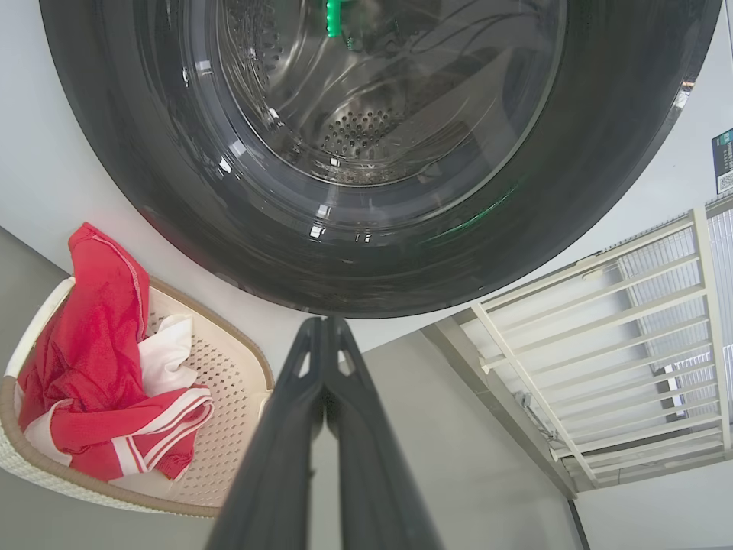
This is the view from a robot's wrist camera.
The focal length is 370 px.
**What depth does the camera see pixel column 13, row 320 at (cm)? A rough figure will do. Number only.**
39

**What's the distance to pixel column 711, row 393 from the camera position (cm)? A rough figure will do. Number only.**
199

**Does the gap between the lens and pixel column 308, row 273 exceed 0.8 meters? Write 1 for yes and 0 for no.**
0

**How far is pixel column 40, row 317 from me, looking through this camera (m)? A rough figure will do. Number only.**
0.33

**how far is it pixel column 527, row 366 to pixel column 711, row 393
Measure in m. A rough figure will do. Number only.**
0.95

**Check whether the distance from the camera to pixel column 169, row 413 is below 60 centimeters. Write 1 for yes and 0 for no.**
1

